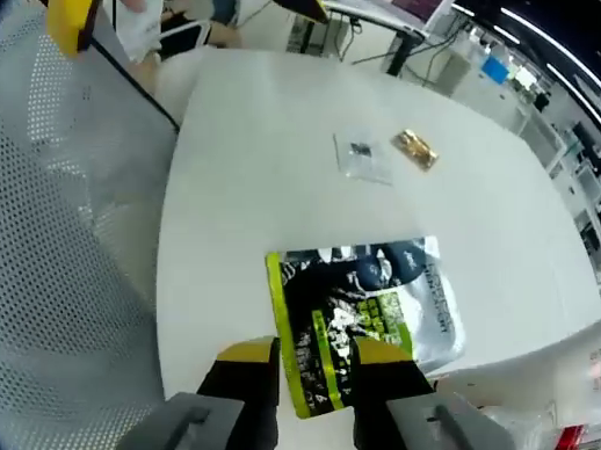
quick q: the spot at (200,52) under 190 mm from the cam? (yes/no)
No
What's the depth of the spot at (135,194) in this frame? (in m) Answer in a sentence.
The camera is separated from the spot at (135,194) by 0.180 m.
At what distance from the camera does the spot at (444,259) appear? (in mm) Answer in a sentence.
From the viewpoint of this photo, the spot at (444,259) is 215 mm away.
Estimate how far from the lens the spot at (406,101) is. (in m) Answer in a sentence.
Measured from the camera, the spot at (406,101) is 0.397 m away.
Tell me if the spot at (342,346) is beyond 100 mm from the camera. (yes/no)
Yes
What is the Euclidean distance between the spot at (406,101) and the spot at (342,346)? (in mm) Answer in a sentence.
The distance separating the spot at (406,101) and the spot at (342,346) is roughly 439 mm.
